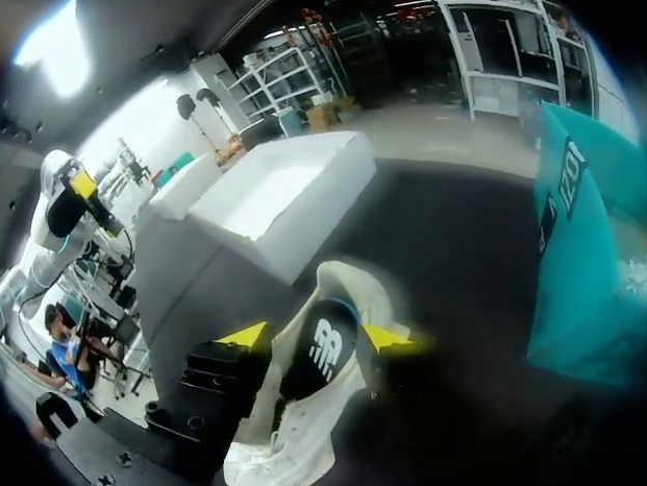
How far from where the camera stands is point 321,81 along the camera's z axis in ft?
8.50

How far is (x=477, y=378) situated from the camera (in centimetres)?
14.7

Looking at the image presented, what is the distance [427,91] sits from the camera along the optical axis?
8.124ft

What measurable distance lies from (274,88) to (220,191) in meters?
3.94

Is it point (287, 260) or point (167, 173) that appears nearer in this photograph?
point (287, 260)

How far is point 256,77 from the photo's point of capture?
117.22 inches

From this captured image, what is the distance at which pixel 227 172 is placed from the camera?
549mm

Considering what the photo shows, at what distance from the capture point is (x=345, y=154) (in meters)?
0.35

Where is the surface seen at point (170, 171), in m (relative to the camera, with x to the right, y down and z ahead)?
(-1.131, -0.535, 1.280)

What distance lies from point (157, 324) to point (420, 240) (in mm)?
611

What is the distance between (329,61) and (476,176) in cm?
334.3

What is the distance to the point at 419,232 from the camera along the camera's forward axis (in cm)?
29.4

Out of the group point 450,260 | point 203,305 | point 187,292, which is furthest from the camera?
point 187,292

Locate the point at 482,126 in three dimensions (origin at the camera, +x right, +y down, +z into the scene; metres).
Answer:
(1.674, -1.212, 1.604)

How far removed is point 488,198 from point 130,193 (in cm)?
446.7

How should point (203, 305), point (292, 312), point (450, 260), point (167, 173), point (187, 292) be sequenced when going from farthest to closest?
point (167, 173), point (187, 292), point (203, 305), point (292, 312), point (450, 260)

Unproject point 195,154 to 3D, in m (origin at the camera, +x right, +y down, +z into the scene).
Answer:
(-2.527, -1.758, 3.576)

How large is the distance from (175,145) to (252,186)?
409.5 cm

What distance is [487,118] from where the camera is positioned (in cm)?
166.6

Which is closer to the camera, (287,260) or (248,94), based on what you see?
(287,260)

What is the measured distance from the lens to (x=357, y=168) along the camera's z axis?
1.248 feet

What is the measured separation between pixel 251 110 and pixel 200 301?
4.85 m

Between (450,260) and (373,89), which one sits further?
(373,89)
